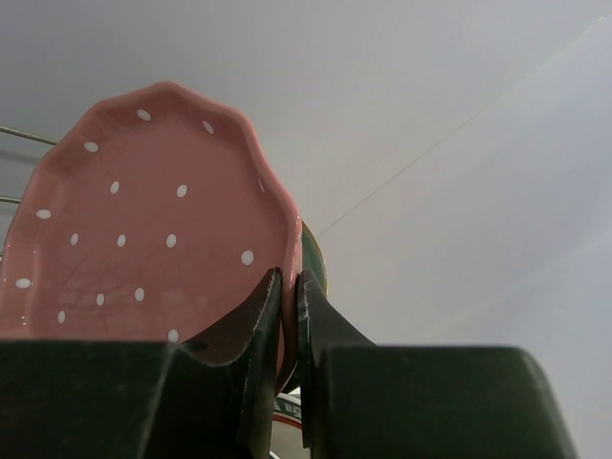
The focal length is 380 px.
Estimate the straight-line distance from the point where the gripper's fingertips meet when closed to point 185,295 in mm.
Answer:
57

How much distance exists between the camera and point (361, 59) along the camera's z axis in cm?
36.1

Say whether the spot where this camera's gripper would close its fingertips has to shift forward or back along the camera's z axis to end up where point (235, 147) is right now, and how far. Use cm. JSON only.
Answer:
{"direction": "forward", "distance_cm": 2.4}

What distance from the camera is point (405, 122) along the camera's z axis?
1.665 ft

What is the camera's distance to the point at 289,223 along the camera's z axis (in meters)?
0.148

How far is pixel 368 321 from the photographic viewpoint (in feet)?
2.115

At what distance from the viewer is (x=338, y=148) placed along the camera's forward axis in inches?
18.95

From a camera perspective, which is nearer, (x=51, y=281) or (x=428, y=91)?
(x=51, y=281)

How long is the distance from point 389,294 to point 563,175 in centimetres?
30.7

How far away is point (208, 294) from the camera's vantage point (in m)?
0.170

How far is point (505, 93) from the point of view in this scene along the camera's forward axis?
559 mm

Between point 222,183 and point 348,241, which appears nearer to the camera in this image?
point 222,183

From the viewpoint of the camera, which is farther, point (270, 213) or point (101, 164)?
point (101, 164)

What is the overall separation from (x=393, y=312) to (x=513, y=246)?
21.0 cm

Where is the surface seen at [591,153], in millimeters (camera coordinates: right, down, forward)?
(389, -111, 505)

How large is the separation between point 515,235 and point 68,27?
0.567m

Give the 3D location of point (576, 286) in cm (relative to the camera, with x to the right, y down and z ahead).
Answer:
(36.8, 7.0, 50.5)

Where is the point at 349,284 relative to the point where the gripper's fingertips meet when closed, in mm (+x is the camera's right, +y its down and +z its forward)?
(83, 71, 518)

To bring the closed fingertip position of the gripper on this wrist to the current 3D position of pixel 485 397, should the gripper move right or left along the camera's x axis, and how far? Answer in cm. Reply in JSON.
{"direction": "right", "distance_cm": 2.1}

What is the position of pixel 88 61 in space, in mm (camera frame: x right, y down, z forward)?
(-139, -111, 236)

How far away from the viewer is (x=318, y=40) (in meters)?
0.315

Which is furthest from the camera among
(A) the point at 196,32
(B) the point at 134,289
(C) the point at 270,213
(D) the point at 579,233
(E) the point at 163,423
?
(D) the point at 579,233

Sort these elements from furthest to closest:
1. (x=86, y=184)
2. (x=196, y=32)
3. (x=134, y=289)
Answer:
(x=196, y=32) → (x=86, y=184) → (x=134, y=289)

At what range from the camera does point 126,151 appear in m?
0.198

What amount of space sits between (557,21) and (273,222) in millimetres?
525

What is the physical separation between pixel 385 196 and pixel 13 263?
54.0 centimetres

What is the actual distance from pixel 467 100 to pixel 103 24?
0.472 m
